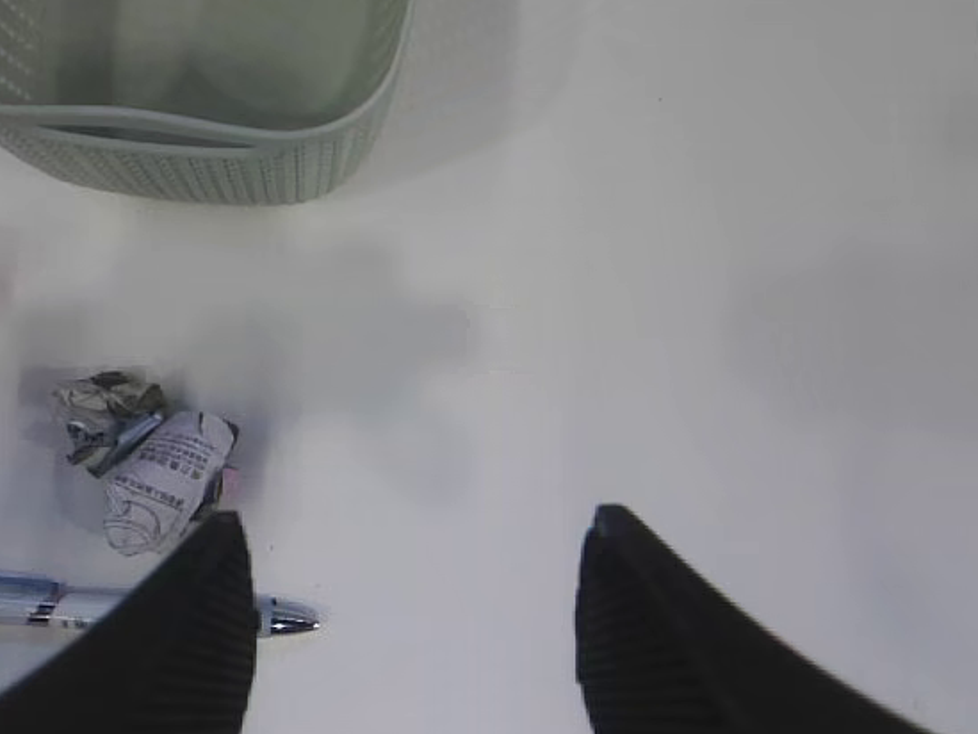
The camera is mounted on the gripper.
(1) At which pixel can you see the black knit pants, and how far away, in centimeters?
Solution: Not in this picture
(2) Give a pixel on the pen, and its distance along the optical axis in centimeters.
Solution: <61, 601>, 30 cm
